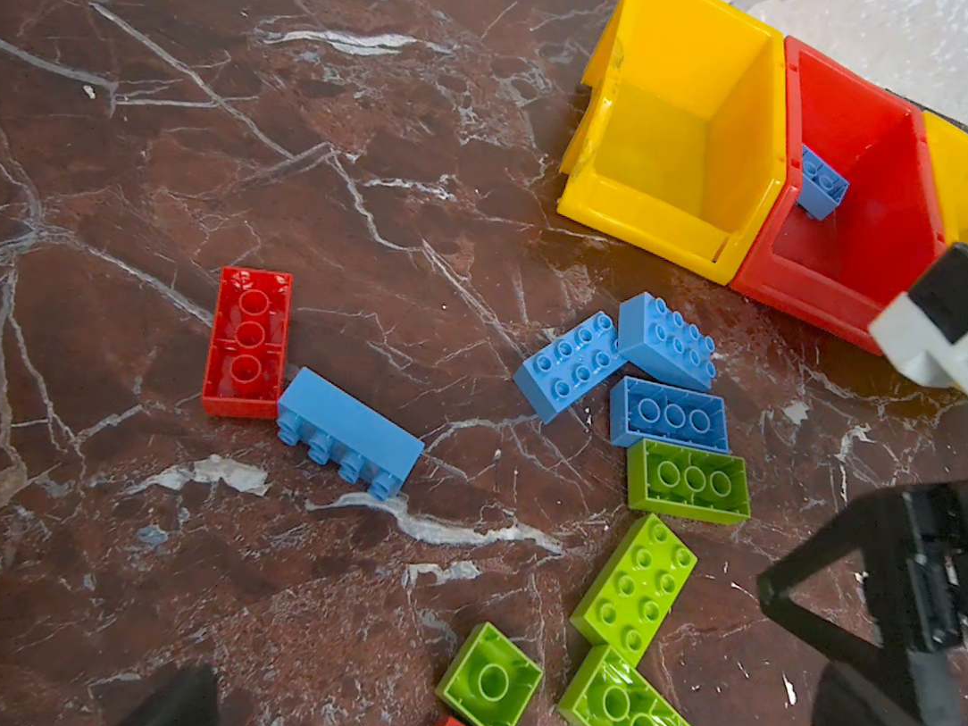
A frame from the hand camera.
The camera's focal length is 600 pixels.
Which way, left or right, should the blue lego at 329,421 be dragged across the image to reach the yellow bin at 674,156?

Right

Would a person carrying the blue lego at 329,421 over to the green brick at 621,714 have to move it toward the right or the left side of the photo?

Right

The blue lego at 329,421 is the target. Does the yellow bin at 674,156 need to go farther from the camera or closer to it to reach it? Answer with one word.

Closer

Which way does the green brick at 621,714 need to move relative to the camera to reach the yellow bin at 674,156, farther or closer?

Farther

Hey, in this wrist-cam shot, is the blue lego at 329,421 down or up from the yellow bin at 674,156?

Down

